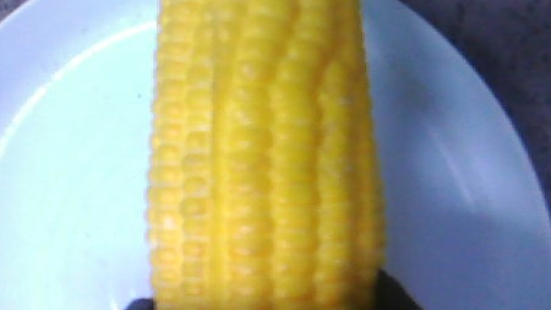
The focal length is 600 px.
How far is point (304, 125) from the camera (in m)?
0.106
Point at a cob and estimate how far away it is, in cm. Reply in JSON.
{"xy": [263, 202], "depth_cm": 10.3}
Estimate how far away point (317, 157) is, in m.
0.106
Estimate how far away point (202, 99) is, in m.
0.109
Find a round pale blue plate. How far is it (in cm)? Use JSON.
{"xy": [32, 215], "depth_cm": 18.8}
